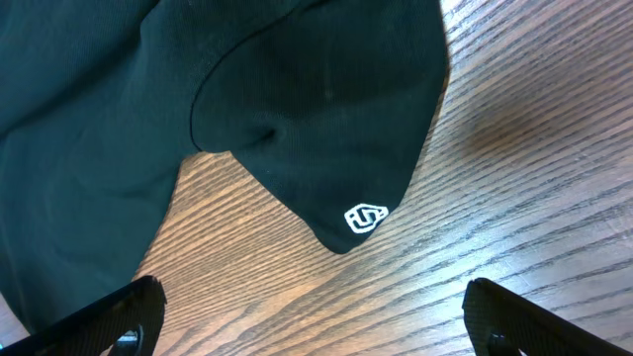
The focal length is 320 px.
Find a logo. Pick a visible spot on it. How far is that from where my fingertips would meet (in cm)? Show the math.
Where the fingertips would meet: at (312, 294), depth ≈ 9.5 cm
Logo: at (363, 217), depth ≈ 13.5 cm
Ahead = object depth - fingertip depth = 13.5 - 9.5 = 4.0 cm
Right of the fingertips ≈ 2.1 cm
Down from the fingertips ≈ -1.8 cm
Total distance = √(ahead² + right² + down²) = √(4.0² + 2.1² + (-1.8)²) = 4.9 cm
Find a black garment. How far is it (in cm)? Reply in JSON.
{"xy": [293, 83], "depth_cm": 13.4}
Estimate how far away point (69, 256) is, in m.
0.278
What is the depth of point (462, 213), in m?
0.142
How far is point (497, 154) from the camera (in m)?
0.129
